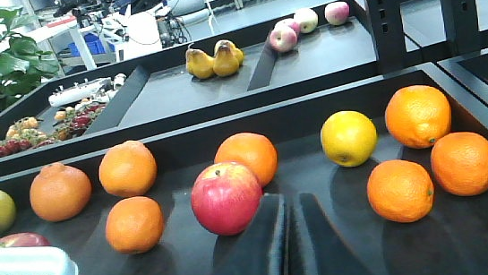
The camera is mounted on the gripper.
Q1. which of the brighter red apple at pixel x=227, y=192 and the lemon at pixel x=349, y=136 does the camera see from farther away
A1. the lemon

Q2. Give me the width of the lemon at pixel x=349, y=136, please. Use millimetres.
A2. approximately 83 millimetres

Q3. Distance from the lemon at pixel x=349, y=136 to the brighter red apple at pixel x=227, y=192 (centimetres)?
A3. approximately 20.0 centimetres

